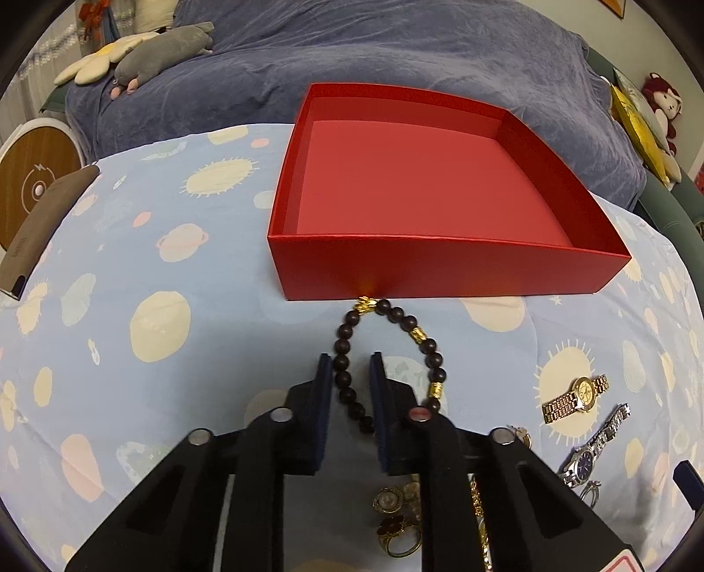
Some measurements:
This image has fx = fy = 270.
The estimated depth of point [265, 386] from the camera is twelve centimetres.
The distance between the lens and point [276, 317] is fourteen centimetres.
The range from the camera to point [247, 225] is seventeen centimetres.
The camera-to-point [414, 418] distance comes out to eight centimetres.
